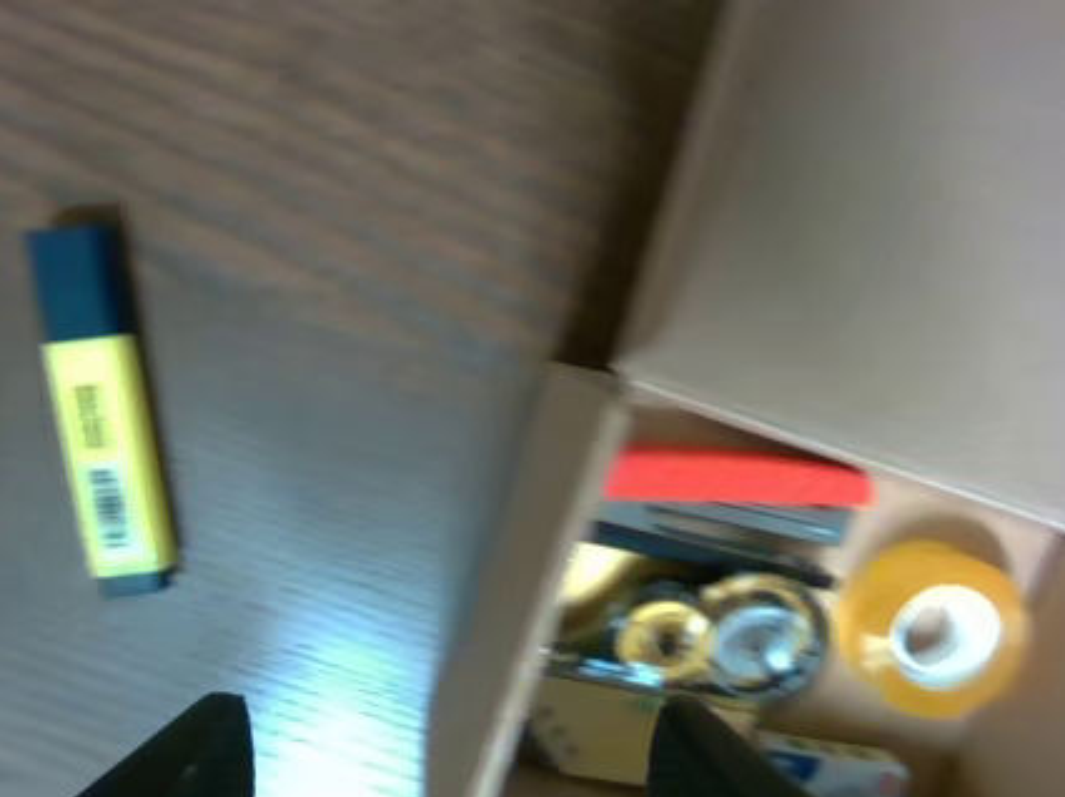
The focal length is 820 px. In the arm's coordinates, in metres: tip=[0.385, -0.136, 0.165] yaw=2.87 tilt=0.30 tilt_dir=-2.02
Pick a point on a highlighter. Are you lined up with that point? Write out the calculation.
Highlighter: at (73, 251)
Where the gripper would land: (414, 469)
Offset right in the picture: about -0.100 m
Offset up in the picture: about 0.068 m
Picture right, in the arm's axes = (cos(yaw), sin(yaw)) = (cos(2.87), sin(2.87)) = (-0.963, 0.268)
Picture up, in the arm's axes = (-sin(yaw), cos(yaw)) = (-0.268, -0.963)
Move = offset right * picture right + offset up * picture up = -0.100 * (-0.963, 0.268) + 0.068 * (-0.268, -0.963) = (0.078, -0.092) m
New position = tip + move = (0.385, -0.136) + (0.078, -0.092) = (0.463, -0.228) m
Distance to move = sqrt(0.078^2 + (-0.092)^2) = 0.121 m
Lined up (within 0.02 m)? 0.121 >= 0.02, so no
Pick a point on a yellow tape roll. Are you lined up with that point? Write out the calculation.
Yellow tape roll: at (930, 622)
Where the gripper would land: (414, 469)
Offset right in the picture: about 0.170 m
Offset up in the picture: about -0.049 m
Picture right, in the arm's axes = (cos(yaw), sin(yaw)) = (cos(2.87), sin(2.87)) = (-0.963, 0.268)
Picture up, in the arm's axes = (-sin(yaw), cos(yaw)) = (-0.268, -0.963)
Move = offset right * picture right + offset up * picture up = 0.170 * (-0.963, 0.268) + (-0.049) * (-0.268, -0.963) = (-0.151, 0.093) m
New position = tip + move = (0.385, -0.136) + (-0.151, 0.093) = (0.234, -0.043) m
Distance to move = sqrt((-0.151)^2 + 0.093^2) = 0.177 m
Lined up (within 0.02 m)? 0.177 >= 0.02, so no
